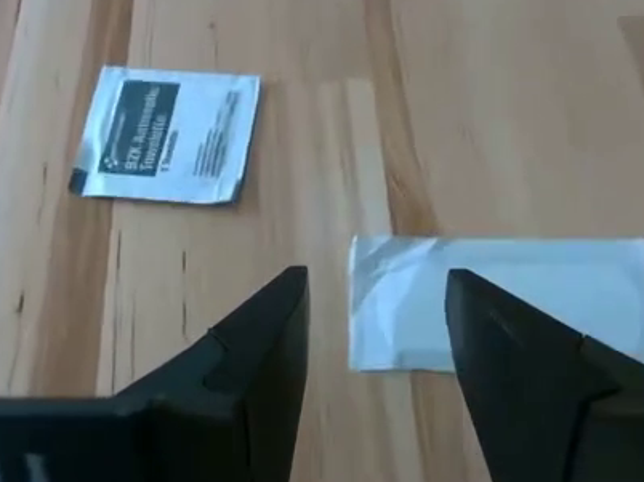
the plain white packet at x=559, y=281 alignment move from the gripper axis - 6.0 cm to the right, then 2.3 cm down
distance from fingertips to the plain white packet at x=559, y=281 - 8.2 cm
